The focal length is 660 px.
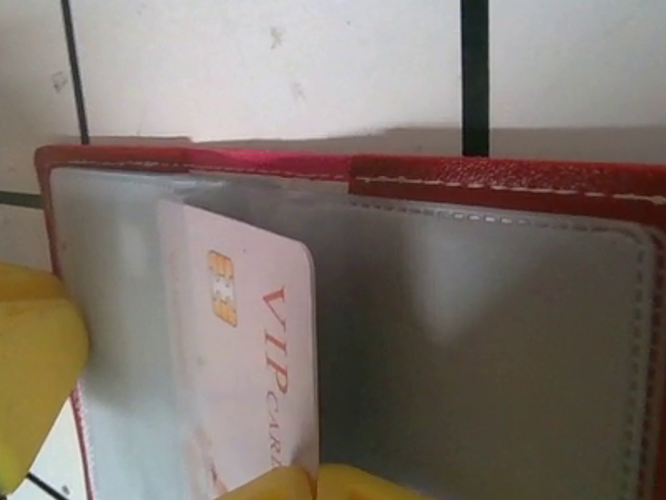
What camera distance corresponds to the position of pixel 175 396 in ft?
0.428

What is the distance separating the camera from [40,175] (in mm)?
160

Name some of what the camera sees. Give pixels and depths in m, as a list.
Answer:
- white plastic credit card (243, 357): 0.106 m
- white tiled table (269, 7): 0.106 m

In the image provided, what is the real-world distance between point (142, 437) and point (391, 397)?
75mm

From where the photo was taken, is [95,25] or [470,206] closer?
[470,206]

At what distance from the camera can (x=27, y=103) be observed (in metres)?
0.164

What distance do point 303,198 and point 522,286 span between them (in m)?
0.037

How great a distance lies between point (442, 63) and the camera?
0.292 ft

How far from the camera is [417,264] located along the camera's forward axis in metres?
0.090

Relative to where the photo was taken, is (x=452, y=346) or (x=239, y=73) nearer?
(x=452, y=346)

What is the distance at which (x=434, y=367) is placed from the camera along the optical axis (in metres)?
0.092

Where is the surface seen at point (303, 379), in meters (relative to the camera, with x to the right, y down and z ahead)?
(-0.004, 0.018, 0.092)

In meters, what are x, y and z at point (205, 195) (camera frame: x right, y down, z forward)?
(-0.023, -0.010, 0.117)

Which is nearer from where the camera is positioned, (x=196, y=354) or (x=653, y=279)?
(x=653, y=279)

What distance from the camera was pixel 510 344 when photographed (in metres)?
0.083

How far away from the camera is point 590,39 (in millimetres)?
77

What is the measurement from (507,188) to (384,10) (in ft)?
0.104

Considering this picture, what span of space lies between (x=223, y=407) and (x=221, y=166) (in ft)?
0.141
